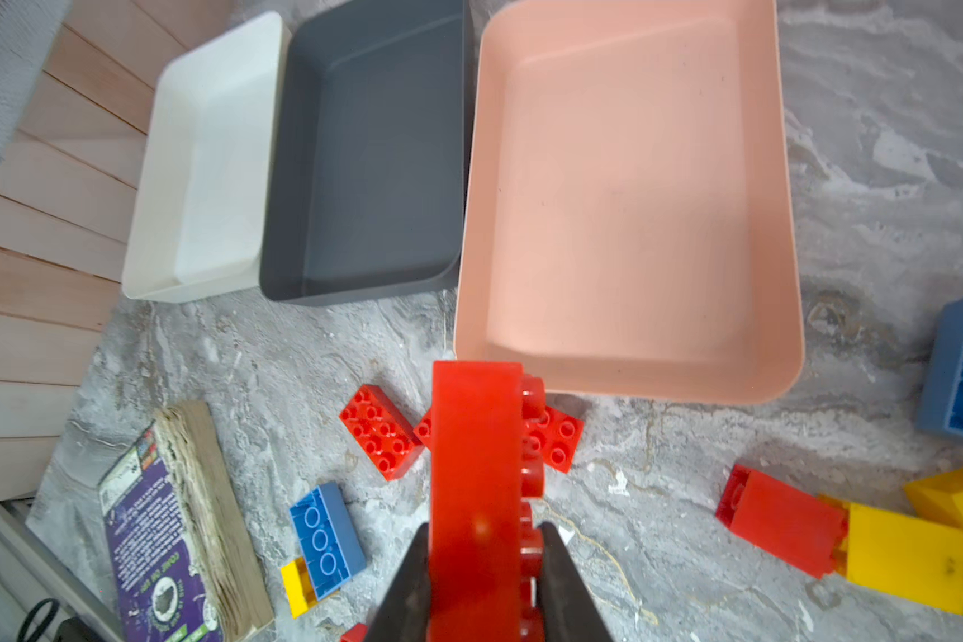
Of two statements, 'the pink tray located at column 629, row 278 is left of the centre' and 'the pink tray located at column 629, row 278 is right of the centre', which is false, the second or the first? the first
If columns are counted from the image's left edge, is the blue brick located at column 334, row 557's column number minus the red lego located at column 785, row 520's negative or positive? negative
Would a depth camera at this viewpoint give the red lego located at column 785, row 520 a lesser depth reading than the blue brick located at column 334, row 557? yes
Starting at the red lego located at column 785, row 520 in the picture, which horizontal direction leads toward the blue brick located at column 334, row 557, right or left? left
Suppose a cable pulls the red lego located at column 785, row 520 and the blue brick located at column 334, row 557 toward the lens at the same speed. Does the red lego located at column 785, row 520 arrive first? yes
